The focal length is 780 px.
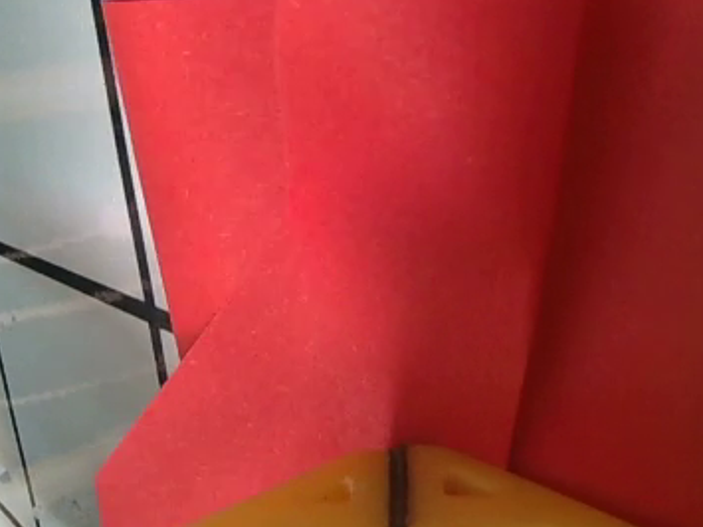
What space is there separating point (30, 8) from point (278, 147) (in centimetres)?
7.9

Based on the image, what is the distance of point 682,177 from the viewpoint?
60mm

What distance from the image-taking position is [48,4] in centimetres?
13.8

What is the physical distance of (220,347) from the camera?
109mm

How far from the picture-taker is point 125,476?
0.13 metres

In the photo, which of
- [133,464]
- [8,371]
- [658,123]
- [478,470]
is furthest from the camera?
[8,371]

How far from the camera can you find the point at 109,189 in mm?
140

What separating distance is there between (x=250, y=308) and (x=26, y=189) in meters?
0.09

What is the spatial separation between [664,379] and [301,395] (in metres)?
0.05

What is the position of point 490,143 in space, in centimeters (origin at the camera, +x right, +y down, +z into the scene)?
(1.3, -1.1, 7.1)

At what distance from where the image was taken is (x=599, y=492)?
0.249 feet

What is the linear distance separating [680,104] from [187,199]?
7.4cm

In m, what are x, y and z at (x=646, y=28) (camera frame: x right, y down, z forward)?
(0.023, -0.018, 0.058)

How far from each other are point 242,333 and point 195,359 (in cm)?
1.2

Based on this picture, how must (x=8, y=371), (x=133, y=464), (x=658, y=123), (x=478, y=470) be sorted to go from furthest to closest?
1. (x=8, y=371)
2. (x=133, y=464)
3. (x=478, y=470)
4. (x=658, y=123)

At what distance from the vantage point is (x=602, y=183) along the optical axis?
65 mm

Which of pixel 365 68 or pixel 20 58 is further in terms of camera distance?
pixel 20 58

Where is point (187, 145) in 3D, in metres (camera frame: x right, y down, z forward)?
(-0.023, -0.017, 0.109)

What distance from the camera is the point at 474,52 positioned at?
68 millimetres

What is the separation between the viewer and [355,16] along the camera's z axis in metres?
0.08

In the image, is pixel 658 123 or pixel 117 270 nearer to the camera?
pixel 658 123

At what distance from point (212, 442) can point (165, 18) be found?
6.0 centimetres
